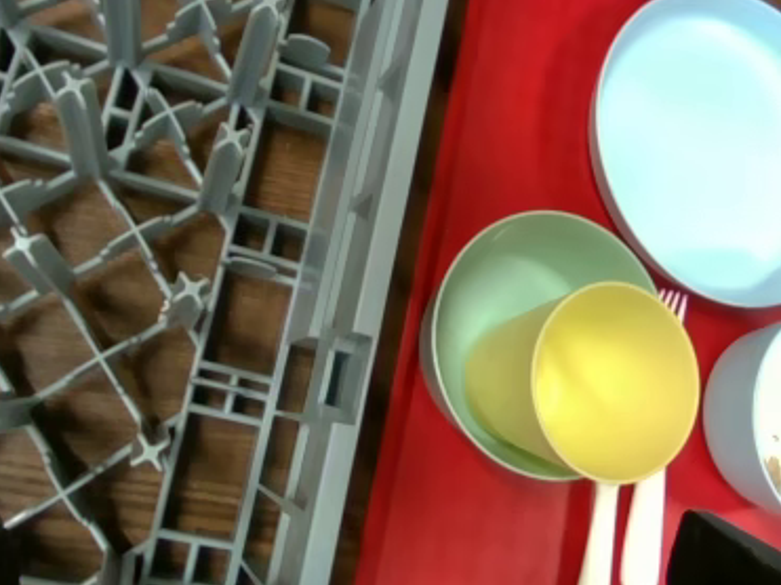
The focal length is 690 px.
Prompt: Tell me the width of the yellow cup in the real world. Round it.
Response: 8 cm

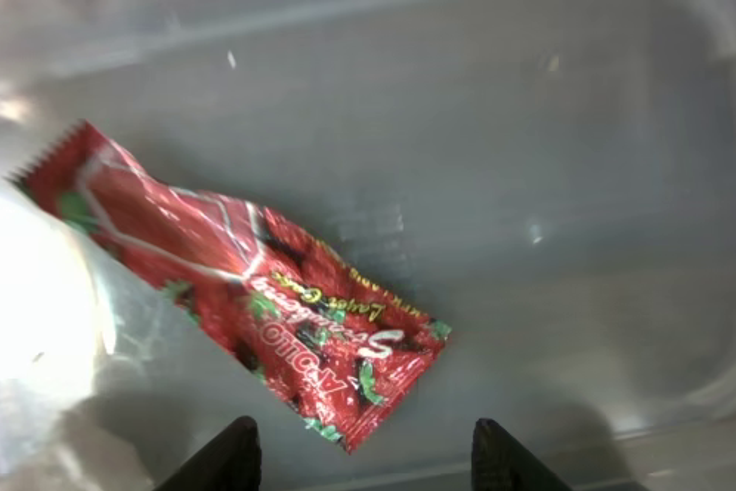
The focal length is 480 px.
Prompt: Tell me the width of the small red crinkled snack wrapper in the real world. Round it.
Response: 4 cm

